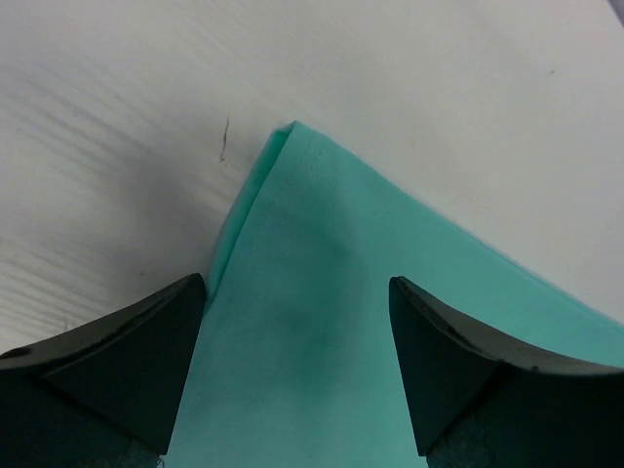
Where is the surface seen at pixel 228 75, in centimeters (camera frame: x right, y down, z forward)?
(-3.1, -6.3, 14.8)

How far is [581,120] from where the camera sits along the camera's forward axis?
217 millimetres

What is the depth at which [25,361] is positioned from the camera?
6.6 centimetres

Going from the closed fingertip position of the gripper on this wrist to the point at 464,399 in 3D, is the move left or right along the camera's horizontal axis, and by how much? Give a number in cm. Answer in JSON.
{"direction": "right", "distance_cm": 3.6}

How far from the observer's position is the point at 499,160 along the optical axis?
0.201 metres

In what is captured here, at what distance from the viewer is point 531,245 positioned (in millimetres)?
219

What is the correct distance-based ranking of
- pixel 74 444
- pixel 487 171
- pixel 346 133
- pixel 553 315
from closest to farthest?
pixel 74 444
pixel 346 133
pixel 487 171
pixel 553 315

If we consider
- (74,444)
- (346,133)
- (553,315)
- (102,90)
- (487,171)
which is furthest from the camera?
(553,315)

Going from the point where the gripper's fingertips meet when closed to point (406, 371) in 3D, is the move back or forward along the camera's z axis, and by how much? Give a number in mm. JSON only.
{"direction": "back", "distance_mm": 27}

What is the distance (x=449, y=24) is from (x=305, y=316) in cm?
15.1

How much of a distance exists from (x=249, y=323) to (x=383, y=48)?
134mm

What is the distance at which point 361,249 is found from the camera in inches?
7.08

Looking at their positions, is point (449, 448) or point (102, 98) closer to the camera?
point (449, 448)

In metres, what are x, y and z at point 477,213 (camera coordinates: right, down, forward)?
(0.088, -0.013, 0.201)

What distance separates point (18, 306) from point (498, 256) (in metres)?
0.222

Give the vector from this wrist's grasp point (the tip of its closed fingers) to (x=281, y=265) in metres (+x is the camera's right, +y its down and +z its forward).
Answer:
(-0.007, -0.005, 0.018)

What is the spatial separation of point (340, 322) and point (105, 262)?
10.4 centimetres

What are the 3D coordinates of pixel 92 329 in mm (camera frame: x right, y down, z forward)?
(-51, 21, 90)

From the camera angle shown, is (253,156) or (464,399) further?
(253,156)

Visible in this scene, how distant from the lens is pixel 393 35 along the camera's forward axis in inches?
6.64

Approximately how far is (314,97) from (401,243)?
0.079m

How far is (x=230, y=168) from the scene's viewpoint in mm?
153

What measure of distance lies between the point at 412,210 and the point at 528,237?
0.082m

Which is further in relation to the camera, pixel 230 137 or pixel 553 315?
pixel 553 315

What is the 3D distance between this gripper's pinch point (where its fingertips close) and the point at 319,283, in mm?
27

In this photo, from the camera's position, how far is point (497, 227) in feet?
0.681

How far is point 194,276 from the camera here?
0.465ft
